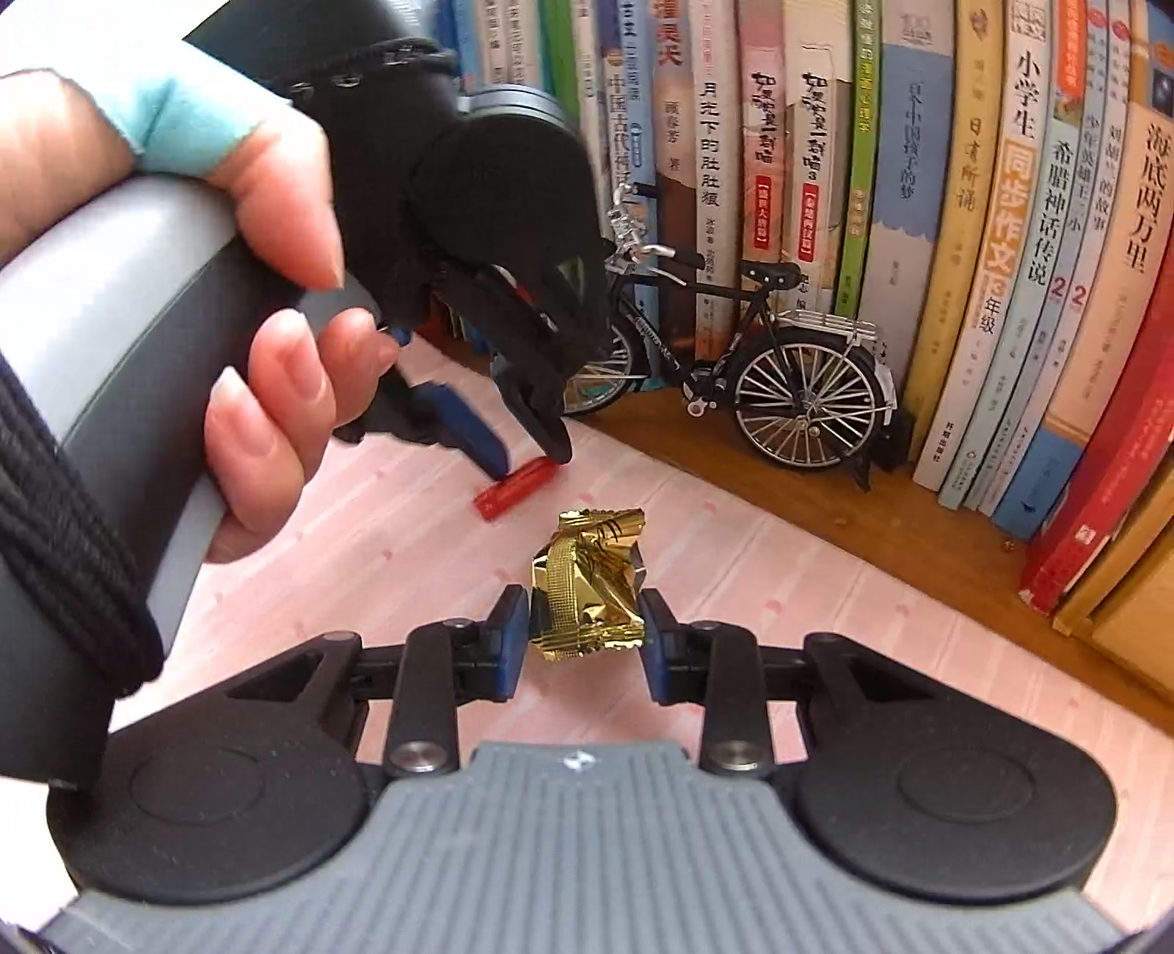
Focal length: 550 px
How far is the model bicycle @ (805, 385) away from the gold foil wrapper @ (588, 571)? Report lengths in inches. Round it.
5
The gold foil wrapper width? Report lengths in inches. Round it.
1
